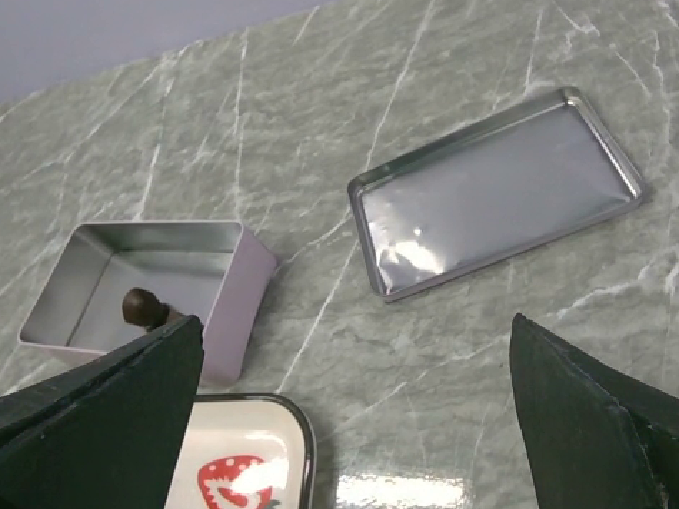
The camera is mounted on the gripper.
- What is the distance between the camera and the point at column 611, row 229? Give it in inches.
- 13.9 inches.
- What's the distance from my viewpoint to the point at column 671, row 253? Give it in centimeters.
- It's about 32.9 centimeters away.
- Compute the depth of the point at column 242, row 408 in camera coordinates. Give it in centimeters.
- Approximately 38.3 centimeters.
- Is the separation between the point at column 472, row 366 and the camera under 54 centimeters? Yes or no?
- yes
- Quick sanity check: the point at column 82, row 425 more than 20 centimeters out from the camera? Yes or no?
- no
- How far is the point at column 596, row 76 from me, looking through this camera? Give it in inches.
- About 16.6 inches.
